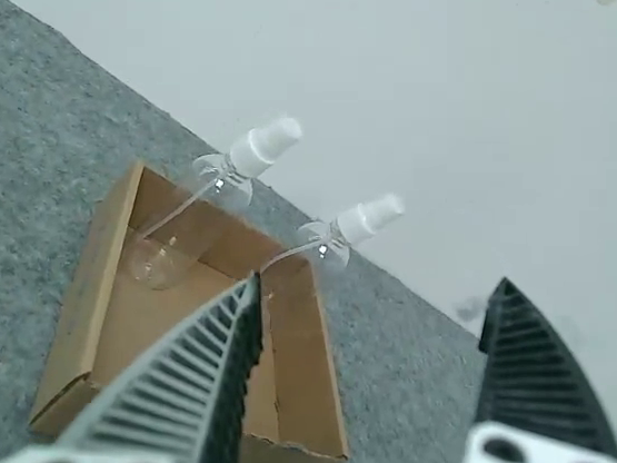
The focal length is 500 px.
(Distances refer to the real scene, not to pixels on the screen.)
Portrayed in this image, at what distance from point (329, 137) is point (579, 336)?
0.441m

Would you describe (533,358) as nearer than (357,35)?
Yes

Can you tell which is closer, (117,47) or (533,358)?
(533,358)

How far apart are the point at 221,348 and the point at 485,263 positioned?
0.556 metres

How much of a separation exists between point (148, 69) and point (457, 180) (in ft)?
1.113

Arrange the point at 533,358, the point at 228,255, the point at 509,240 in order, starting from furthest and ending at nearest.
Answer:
the point at 509,240, the point at 228,255, the point at 533,358

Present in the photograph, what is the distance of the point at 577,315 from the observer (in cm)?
64.9

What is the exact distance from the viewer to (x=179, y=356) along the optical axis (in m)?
0.098

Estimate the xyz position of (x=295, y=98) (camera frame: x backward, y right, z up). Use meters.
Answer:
(-0.511, -0.014, 0.135)

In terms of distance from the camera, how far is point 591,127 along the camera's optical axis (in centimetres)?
50.6

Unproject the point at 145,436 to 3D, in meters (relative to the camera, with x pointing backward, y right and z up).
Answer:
(-0.080, -0.026, -0.032)

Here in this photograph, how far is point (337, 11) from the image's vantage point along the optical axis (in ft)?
1.523

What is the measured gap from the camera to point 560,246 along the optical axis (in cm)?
58.8

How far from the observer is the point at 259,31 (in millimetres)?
476

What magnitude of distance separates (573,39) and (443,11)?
0.126m

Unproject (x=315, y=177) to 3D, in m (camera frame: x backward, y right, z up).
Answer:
(-0.560, 0.007, 0.060)

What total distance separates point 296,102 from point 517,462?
1.562 feet

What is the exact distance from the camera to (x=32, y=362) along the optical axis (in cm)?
27.0

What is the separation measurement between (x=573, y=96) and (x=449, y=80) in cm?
12.3

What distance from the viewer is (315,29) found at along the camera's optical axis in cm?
47.3

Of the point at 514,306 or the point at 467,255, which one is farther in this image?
the point at 467,255

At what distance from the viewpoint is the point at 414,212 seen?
1.890 ft

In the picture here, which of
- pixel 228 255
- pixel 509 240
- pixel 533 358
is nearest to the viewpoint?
pixel 533 358
